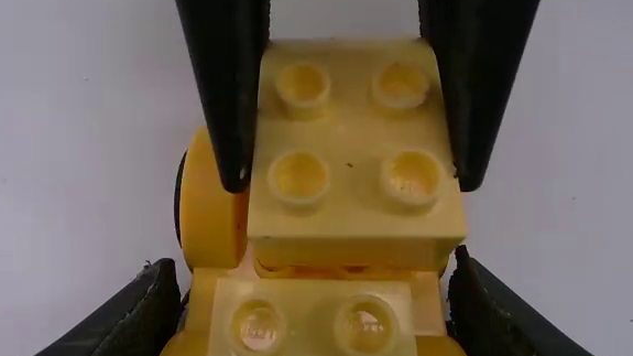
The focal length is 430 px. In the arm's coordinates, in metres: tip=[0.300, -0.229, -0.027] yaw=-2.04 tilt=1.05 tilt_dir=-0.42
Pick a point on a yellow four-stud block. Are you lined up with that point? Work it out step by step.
Yellow four-stud block: pixel (353, 148)
Spot straight below the gripper: (306, 285)
Gap right in the picture ≈ 0.011 m
Gap up in the picture ≈ 0.012 m
Picture right, in the arm's axes = (cos(yaw), sin(yaw)) = (cos(-2.04), sin(-2.04)) = (-0.452, -0.892)
Picture up, in the arm's axes = (-sin(yaw), cos(yaw)) = (0.892, -0.452)
Move = gap right × picture right + gap up × picture up = 0.011 × (-0.452, -0.892) + 0.012 × (0.892, -0.452) = (0.006, -0.015) m
New position = tip + move = (0.300, -0.229) + (0.006, -0.015) = (0.306, -0.244) m
Length of the move = √(0.006² + (-0.015)²) = 0.016 m
Lined up (within 0.02 m)? 0.016 < 0.02, so yes
